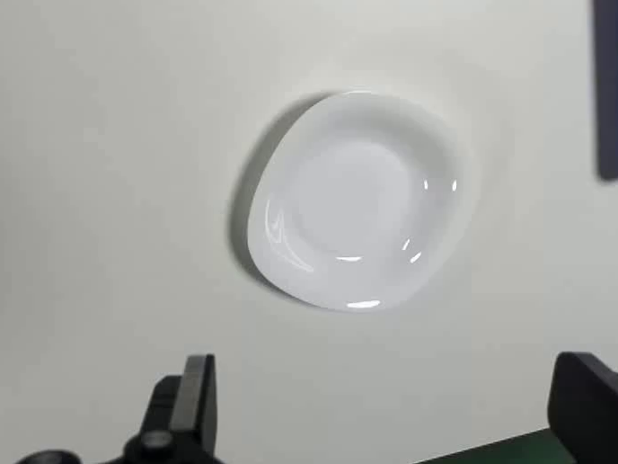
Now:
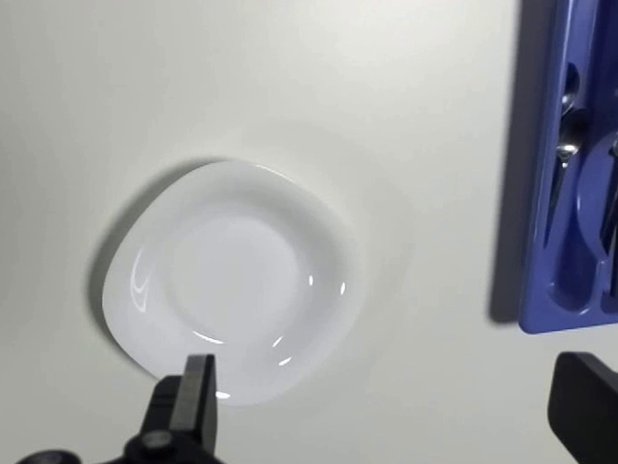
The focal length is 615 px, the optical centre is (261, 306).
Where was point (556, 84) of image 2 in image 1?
out of view
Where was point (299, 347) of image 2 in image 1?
[424, 246]
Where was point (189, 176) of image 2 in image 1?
[306, 115]
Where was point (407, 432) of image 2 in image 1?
[534, 301]
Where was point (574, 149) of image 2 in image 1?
out of view
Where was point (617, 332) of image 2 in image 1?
out of view
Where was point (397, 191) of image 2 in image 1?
[492, 80]
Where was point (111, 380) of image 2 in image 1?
[265, 311]
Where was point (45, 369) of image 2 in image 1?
[209, 314]
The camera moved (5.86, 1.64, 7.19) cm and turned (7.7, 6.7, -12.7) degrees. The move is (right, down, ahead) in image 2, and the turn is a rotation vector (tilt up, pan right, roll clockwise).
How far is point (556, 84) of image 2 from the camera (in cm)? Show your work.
Match in image 1: out of view, so can't triangulate
Estimated depth ≈ 49.8 cm
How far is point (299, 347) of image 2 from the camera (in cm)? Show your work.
Match in image 1: (424, 246)
Lens distortion: small
Without the rotation = (424, 246) rotated by (-7.7, -6.7, 12.7) degrees = (349, 357)
Disparity in x = 349 − 299 = 50 px
Pixels from centre = 349 − 261 = 88 px
Depth = (focal length × move right − pixels from centre × move ahead) ÷ disparity = (615 × 5.86 − 88 × 7.19) ÷ 50 = (3603.9 − 632.72) ÷ 50 = 2971.18 ÷ 50 = 59.4 cm
